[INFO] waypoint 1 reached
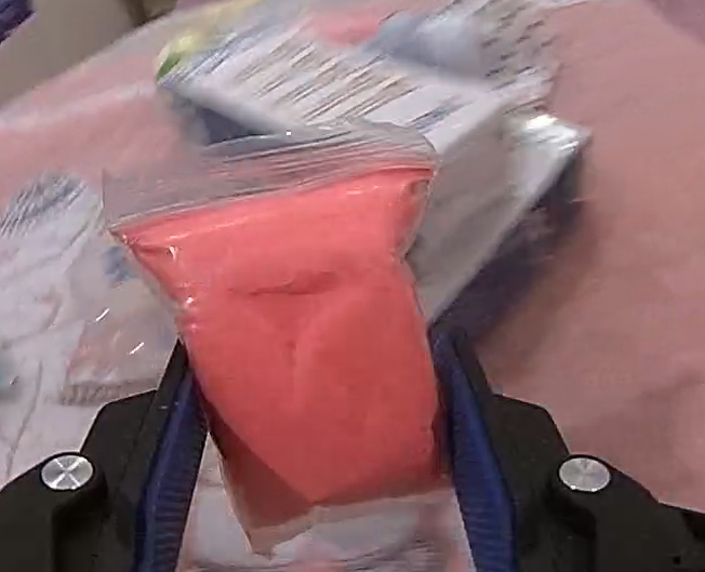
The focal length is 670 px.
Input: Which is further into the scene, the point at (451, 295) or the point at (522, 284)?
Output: point at (522, 284)
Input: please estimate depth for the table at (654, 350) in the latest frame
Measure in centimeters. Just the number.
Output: 20.8
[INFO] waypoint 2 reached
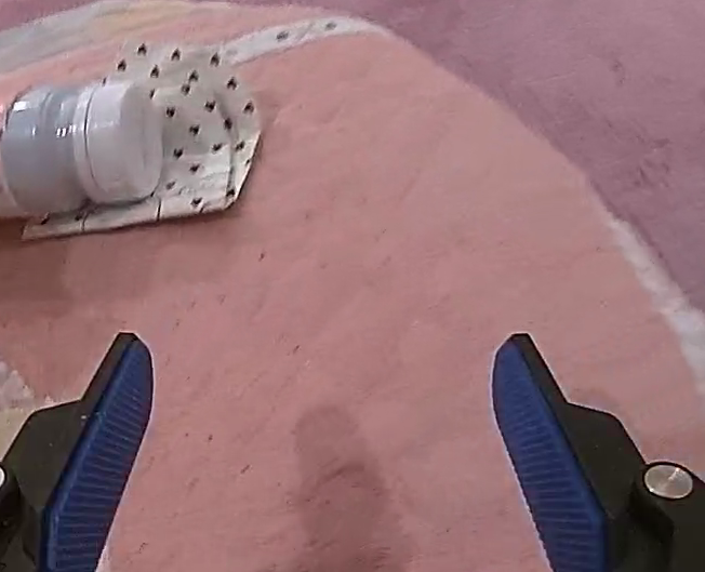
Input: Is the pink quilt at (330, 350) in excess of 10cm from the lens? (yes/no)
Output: yes
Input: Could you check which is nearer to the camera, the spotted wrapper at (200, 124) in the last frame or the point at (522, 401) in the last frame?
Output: point at (522, 401) in the last frame
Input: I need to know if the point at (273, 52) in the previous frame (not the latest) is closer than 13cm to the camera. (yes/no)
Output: no
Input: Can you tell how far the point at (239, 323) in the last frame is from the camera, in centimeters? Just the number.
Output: 19.1
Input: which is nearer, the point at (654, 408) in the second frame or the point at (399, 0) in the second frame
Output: point at (654, 408) in the second frame
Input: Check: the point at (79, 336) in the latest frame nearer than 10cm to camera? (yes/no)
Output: no
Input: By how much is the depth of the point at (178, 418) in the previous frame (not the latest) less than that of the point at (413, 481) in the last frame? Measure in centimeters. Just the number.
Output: 6.1
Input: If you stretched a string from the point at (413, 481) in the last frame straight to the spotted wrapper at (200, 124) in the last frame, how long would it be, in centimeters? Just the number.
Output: 14.5
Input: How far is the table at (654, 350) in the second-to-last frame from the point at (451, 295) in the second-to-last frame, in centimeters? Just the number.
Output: 7.4
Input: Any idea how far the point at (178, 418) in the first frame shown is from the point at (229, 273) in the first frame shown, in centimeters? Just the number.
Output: 2.3
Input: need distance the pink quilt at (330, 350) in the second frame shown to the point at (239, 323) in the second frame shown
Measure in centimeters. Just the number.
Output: 2.9
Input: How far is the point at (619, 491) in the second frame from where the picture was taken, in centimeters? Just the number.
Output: 8.7
